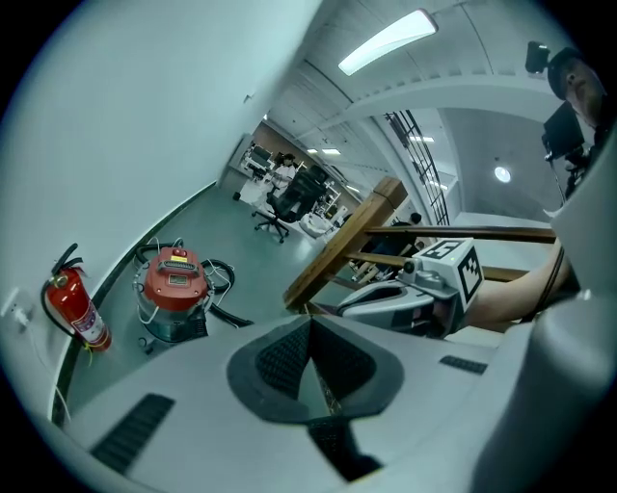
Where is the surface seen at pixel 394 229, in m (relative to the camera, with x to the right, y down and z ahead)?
(0.493, -0.088, 0.759)

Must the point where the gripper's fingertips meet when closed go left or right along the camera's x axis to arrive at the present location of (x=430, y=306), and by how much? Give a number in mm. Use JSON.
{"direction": "right", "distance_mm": 119}

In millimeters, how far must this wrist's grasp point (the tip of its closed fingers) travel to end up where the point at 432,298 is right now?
122

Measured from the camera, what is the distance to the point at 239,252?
135.9 cm

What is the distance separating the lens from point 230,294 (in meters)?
0.943

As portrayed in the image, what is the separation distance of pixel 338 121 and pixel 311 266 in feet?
10.473

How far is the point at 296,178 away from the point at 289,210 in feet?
1.378

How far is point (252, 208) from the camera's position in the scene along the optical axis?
2426 millimetres

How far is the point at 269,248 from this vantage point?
178.7 cm

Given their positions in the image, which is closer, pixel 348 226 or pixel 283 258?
pixel 348 226

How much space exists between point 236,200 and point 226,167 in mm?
614

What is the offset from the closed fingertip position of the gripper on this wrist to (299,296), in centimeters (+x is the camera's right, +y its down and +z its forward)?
(-8.2, 36.3, 103.0)

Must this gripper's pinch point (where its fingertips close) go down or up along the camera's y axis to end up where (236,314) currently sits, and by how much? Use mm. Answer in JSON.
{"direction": "down", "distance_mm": 407}

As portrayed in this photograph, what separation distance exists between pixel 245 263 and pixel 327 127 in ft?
12.305

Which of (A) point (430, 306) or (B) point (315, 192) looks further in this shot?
(B) point (315, 192)

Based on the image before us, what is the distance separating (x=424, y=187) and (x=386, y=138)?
2.196 m

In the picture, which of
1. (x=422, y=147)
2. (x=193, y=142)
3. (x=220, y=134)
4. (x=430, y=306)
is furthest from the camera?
(x=422, y=147)

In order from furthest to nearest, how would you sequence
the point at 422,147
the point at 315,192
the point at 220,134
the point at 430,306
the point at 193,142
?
the point at 422,147 → the point at 315,192 → the point at 220,134 → the point at 193,142 → the point at 430,306

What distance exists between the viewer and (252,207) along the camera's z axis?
96.43 inches

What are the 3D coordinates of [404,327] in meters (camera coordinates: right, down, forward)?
(0.101, 0.087, 0.124)

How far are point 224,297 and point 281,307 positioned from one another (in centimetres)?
48.2

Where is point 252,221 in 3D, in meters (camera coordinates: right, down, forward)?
(-0.822, -0.336, 2.030)

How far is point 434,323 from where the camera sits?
122 millimetres

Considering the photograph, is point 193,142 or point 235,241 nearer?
point 193,142

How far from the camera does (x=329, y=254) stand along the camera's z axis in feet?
3.413

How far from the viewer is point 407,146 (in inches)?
105.18

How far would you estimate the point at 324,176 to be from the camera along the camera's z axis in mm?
1722
